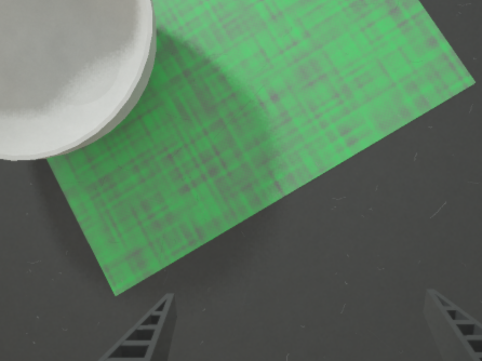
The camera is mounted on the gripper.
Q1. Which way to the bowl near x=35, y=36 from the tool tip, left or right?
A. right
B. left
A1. B. left

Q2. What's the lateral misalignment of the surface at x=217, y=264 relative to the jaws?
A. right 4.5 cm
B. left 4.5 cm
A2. B. left 4.5 cm

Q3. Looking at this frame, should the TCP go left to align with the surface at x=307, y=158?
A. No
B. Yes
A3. A. No

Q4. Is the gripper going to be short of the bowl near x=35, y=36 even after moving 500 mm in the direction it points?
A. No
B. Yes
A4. A. No

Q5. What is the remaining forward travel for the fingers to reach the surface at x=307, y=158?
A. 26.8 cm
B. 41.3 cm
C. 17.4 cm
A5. C. 17.4 cm

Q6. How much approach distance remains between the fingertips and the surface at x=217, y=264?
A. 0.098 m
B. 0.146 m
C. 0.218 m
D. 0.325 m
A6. B. 0.146 m

